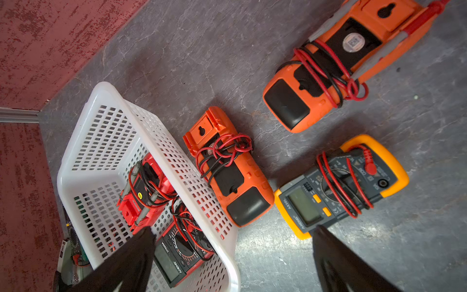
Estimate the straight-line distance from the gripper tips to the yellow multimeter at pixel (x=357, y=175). 168 millimeters
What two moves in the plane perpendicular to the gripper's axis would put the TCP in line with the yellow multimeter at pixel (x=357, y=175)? right 141 millimeters, then down 25 millimeters
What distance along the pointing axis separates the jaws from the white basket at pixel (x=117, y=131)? 247 millimeters
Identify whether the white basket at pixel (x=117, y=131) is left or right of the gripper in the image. left
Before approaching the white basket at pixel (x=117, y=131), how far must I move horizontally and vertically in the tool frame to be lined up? left 236 millimeters, then down 43 millimeters
